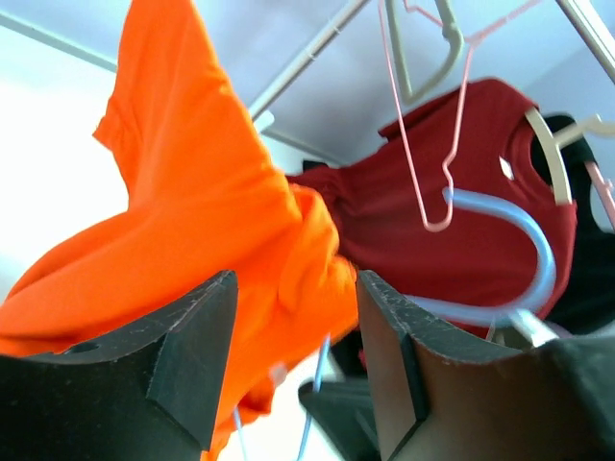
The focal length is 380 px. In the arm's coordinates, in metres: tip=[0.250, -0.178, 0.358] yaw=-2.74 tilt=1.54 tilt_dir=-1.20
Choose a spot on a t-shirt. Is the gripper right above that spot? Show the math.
T-shirt: at (477, 263)
Going straight down, the gripper lands at: (78, 416)
Offset right in the picture ~ 0.348 m
Offset up in the picture ~ 0.179 m
Picture right, in the arm's axes = (cos(yaw), sin(yaw)) = (cos(-2.74), sin(-2.74)) = (-0.920, -0.391)
Picture up, in the arm's axes = (-sin(yaw), cos(yaw)) = (0.391, -0.920)
Move = offset right * picture right + offset up * picture up = 0.348 * (-0.920, -0.391) + 0.179 * (0.391, -0.920) = (-0.250, -0.301) m
Goal = tip + move = (0.250, -0.178) + (-0.250, -0.301) = (0.000, -0.479) m
Length of the move = sqrt((-0.250)**2 + (-0.301)**2) = 0.391 m
Lined up (within 0.02 m)? 0.391 >= 0.02, so no
